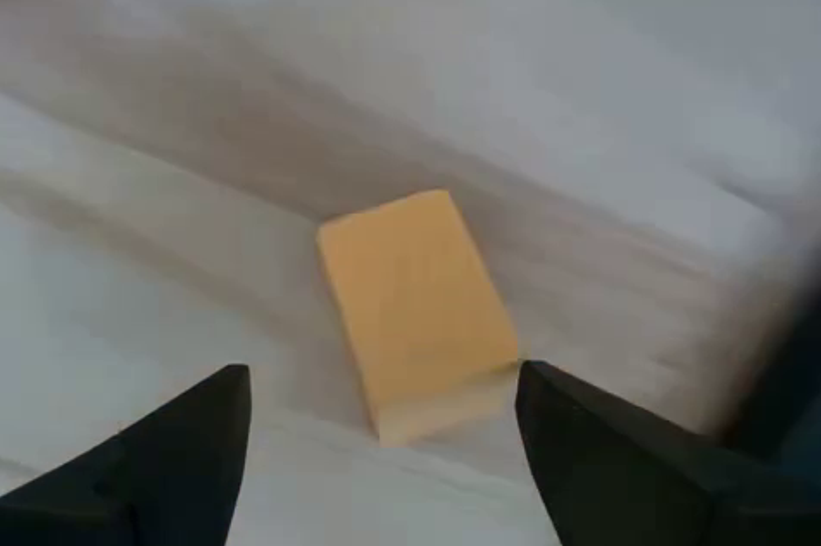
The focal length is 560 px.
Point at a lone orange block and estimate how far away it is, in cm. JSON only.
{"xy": [419, 307], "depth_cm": 11.4}
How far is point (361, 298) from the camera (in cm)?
11.4
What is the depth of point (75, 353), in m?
0.125
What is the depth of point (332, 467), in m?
0.143
